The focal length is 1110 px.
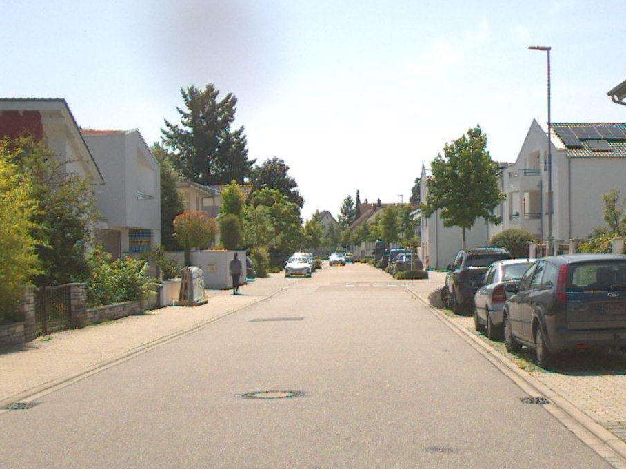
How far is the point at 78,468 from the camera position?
28.6 feet

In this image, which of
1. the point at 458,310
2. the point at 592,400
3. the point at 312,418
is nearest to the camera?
the point at 312,418

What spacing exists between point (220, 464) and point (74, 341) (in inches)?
548

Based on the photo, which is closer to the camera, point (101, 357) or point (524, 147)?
point (101, 357)

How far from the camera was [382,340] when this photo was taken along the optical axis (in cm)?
2189

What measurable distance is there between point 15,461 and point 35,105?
29908 mm

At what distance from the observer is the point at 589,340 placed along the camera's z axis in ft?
46.9

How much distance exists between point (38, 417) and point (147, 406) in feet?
3.84

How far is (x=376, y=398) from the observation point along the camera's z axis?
12579 mm

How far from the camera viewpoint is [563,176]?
232 feet

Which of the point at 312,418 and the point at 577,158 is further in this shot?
the point at 577,158

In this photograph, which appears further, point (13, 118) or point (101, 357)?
point (13, 118)

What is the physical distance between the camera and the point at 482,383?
14266 millimetres

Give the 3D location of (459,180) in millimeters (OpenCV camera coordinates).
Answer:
(4579, -1598, 34530)

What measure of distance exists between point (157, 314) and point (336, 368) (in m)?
17.3

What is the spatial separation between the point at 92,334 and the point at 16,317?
3105 mm

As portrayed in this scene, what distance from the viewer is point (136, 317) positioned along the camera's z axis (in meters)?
30.5

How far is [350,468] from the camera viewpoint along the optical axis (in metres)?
8.34

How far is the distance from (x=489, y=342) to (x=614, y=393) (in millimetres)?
8270

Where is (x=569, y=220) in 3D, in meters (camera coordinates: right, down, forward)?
(16.57, -0.88, 70.77)

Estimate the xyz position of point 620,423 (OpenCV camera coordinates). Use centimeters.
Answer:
(290, 171, 1031)

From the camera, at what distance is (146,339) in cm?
2300

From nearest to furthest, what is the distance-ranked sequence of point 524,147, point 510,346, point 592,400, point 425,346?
point 592,400, point 510,346, point 425,346, point 524,147
